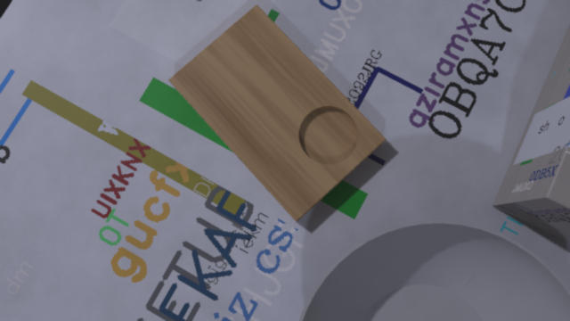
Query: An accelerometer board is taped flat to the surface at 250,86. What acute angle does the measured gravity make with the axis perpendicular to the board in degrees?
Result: 0°
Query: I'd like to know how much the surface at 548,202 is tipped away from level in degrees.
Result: 89°
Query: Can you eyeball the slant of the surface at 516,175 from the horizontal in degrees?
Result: 90°
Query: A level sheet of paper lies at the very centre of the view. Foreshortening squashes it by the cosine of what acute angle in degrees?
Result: 9°
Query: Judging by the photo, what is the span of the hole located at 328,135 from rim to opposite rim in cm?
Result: 3.7 centimetres
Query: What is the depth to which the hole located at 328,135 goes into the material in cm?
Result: 0.5 centimetres
